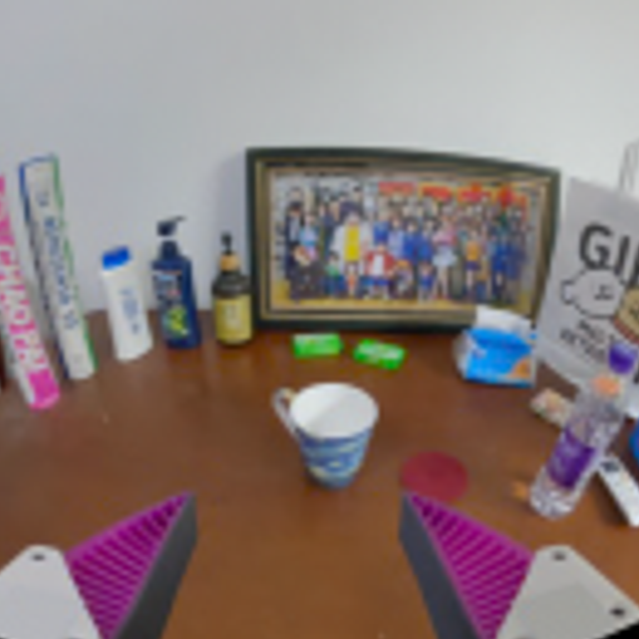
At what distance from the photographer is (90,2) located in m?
0.605

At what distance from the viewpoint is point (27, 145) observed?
733mm

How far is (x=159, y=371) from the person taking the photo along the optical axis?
2.311 ft

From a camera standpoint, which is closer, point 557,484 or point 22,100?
point 557,484

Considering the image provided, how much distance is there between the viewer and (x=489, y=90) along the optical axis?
0.705 meters

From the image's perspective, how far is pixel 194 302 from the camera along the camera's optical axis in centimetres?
74.8

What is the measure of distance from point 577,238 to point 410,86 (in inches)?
16.10

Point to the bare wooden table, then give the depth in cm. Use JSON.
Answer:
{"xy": [243, 602], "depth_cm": 35.5}

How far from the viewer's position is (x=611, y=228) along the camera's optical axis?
0.558 metres

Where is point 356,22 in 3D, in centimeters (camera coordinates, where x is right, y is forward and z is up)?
(7.5, 66.0, 55.9)

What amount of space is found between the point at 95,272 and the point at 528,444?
914mm

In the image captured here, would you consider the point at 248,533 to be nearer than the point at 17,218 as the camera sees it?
Yes

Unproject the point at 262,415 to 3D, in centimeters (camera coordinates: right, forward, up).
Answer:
(-8.2, 61.5, -14.0)

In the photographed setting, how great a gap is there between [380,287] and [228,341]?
30.1cm

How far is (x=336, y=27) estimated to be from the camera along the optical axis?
66.5 cm

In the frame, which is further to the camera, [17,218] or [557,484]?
[17,218]

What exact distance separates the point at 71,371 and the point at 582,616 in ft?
2.546

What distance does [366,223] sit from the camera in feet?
2.540

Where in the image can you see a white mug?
(331, 430)
